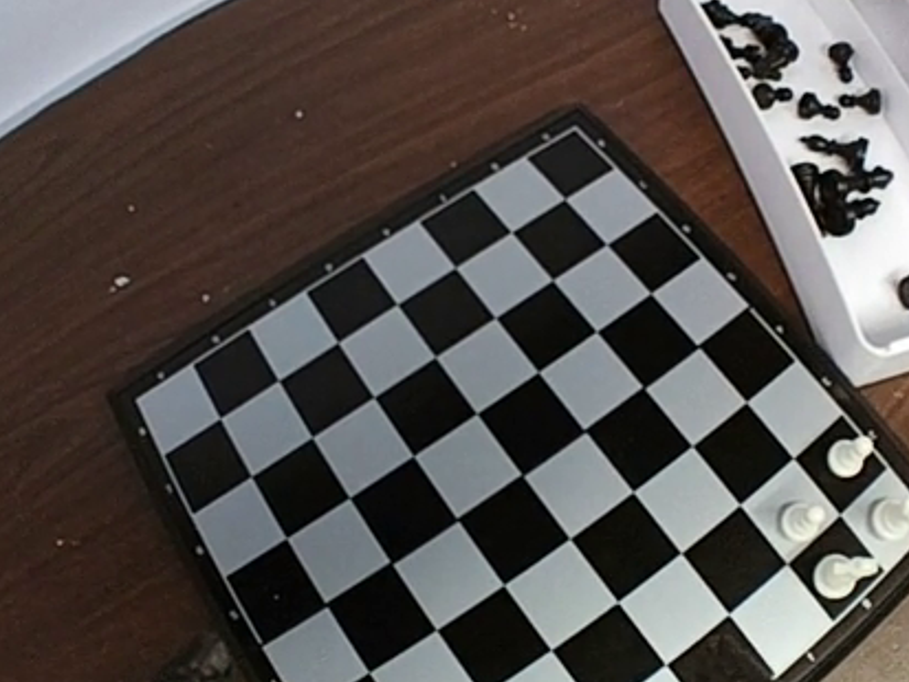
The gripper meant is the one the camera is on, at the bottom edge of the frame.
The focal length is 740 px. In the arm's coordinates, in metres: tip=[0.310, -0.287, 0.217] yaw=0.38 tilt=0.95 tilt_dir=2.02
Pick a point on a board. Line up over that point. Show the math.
Board: pixel (472, 474)
Where the gripper would land: (510, 680)
Gap right in the image ≈ -0.015 m
Gap up in the image ≈ 0.084 m
Image right, in the arm's axes = (cos(yaw), sin(yaw)) = (cos(0.38), sin(0.38)) = (0.929, 0.371)
Image up, in the arm's axes = (-sin(yaw), cos(yaw)) = (-0.371, 0.929)
Move = gap right · image right + gap up · image up = -0.015 · (0.929, 0.371) + 0.084 · (-0.371, 0.929) = (-0.045, 0.072) m
Goal = tip + move = (0.310, -0.287) + (-0.045, 0.072) = (0.265, -0.215) m
Length of the move = √((-0.045)² + 0.072²) = 0.085 m
Lined up before the move (within 0.02 m)? 0.085 ≥ 0.02, so no
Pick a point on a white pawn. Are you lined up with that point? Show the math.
White pawn: pixel (892, 515)
Where the gripper would land: (510, 680)
Gap right in the image ≈ 0.159 m
Gap up in the image ≈ 0.052 m
Image right, in the arm's axes = (cos(yaw), sin(yaw)) = (cos(0.38), sin(0.38)) = (0.929, 0.371)
Image up, in the arm's axes = (-sin(yaw), cos(yaw)) = (-0.371, 0.929)
Move = gap right · image right + gap up · image up = 0.159 · (0.929, 0.371) + 0.052 · (-0.371, 0.929) = (0.128, 0.107) m
Goal = tip + move = (0.310, -0.287) + (0.128, 0.107) = (0.438, -0.180) m
Length of the move = √(0.128² + 0.107²) = 0.167 m
Lined up (within 0.02 m)? 0.167 ≥ 0.02, so no
